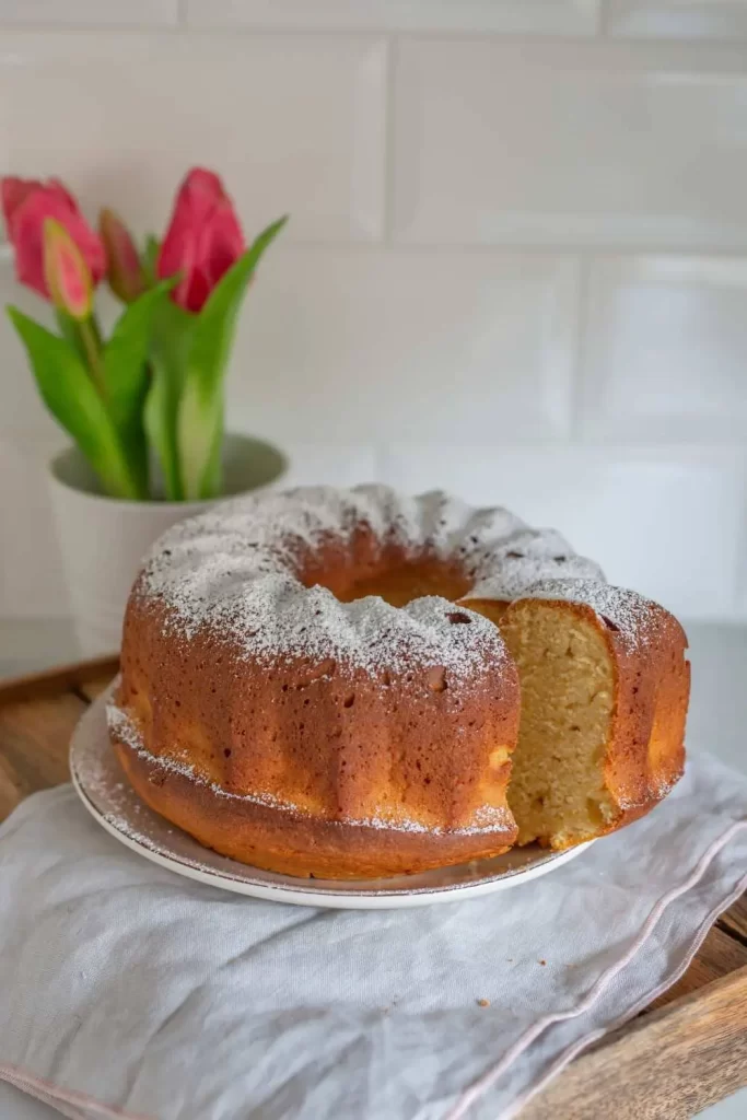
Question: How far off is the bundt cake from whoever took this picture?
[a] 16.6 inches
[b] 29.2 inches
Answer: [b] 29.2 inches

Question: How far off is the green tulip leaf at <214, 373> from whoever took this picture?
[a] 24.4 inches
[b] 37.3 inches
Answer: [b] 37.3 inches

Question: How far off is the spot at <603, 33> from whoever took this picture?
[a] 24.1 inches
[b] 38.8 inches
[c] 9.3 inches
[d] 14.9 inches
Answer: [b] 38.8 inches

Question: How far off is the white ceramic plate from whoever took this picture?
[a] 48.2 inches
[b] 29.6 inches
Answer: [b] 29.6 inches

Question: How far off is the white ceramic flower pot from whoever took this picture?
[a] 7.9 inches
[b] 37.5 inches
[c] 17.2 inches
[d] 3.6 inches
Answer: [b] 37.5 inches

Question: How far off is the spot at <495, 602> from whoever took this picture?
[a] 31.9 inches
[b] 45.5 inches
[c] 65.0 inches
[d] 22.3 inches
Answer: [a] 31.9 inches

Question: From the viewpoint of this shot, is the spot at <104, 174> under 20 inches away?
[a] Yes
[b] No
Answer: [b] No

